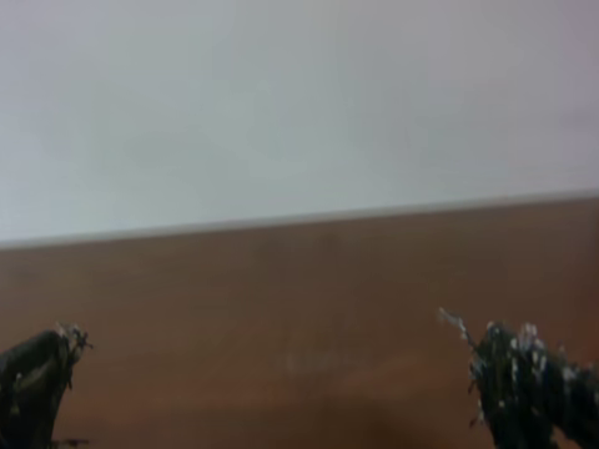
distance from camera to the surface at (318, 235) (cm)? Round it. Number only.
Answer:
59
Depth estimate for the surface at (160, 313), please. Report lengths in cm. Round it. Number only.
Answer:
43
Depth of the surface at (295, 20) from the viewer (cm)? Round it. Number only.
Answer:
53
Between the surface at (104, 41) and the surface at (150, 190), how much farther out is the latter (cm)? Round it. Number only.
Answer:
9
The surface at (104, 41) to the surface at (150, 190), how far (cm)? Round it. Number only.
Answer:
21
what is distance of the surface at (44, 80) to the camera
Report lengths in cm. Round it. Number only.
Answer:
52
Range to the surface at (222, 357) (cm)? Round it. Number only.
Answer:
37
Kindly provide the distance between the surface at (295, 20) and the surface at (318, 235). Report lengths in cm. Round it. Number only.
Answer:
29
